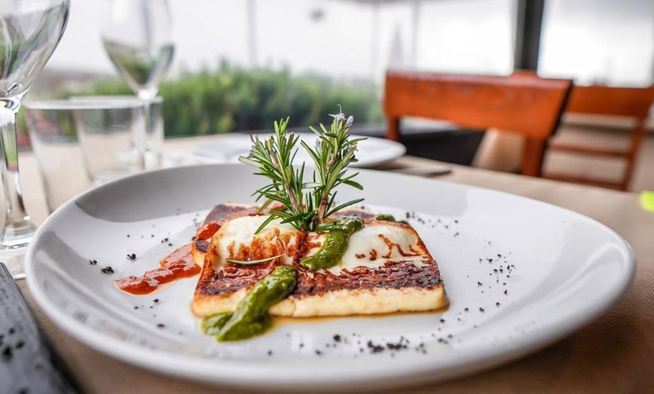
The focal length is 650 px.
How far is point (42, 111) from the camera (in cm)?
48.3
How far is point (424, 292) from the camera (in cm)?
33.7
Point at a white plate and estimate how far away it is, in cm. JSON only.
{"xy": [243, 143], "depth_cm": 62.3}
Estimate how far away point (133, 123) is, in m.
0.52
